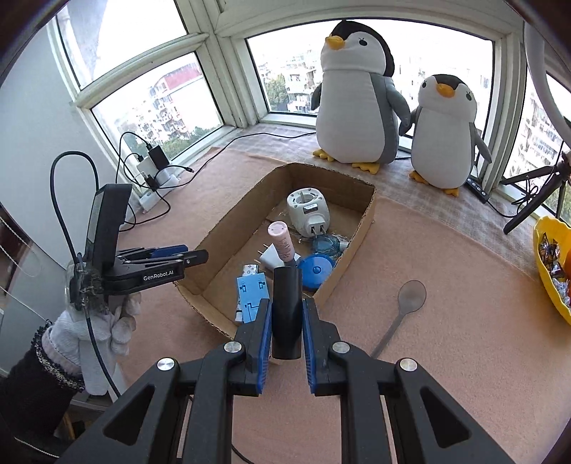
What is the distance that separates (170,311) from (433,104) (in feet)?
1.75

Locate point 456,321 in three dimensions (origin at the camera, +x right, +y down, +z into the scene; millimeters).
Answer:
(211, 91, 204)

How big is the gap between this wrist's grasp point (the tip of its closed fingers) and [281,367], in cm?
14.3

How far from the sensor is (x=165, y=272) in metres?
0.19

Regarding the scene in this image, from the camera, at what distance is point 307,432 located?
177 millimetres

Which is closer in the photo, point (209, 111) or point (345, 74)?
point (345, 74)

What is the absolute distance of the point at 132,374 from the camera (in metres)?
0.25

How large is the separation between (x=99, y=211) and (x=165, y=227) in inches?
12.44

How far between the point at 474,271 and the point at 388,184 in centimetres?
21.7

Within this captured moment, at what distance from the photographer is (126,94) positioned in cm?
36.9

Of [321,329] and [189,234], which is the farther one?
[189,234]

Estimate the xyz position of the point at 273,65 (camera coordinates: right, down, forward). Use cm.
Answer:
(-3.9, -53.4, 47.8)

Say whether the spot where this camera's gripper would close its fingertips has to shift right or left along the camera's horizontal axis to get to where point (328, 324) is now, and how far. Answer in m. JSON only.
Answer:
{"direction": "right", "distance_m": 0.018}

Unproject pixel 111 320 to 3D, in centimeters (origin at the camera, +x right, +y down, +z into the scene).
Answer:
(-18.5, 7.7, 17.0)

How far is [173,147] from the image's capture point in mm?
573

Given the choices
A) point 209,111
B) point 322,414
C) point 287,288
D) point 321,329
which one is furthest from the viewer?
point 209,111

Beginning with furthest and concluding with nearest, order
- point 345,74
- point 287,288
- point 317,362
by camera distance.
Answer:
point 345,74 > point 287,288 > point 317,362

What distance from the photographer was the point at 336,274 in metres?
0.24

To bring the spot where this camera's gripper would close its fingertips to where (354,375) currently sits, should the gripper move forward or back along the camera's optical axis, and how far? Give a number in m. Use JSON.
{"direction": "back", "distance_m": 0.066}

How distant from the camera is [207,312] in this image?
0.806 ft

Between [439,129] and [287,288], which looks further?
[439,129]

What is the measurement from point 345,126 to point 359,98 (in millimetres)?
66

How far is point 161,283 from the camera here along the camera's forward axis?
0.18m

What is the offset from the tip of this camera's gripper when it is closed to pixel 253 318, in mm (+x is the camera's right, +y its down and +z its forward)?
(-40, 48, 124)

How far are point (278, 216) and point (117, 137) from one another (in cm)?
52.0

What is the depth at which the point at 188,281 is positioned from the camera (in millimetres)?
279

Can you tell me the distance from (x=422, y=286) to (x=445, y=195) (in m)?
0.21
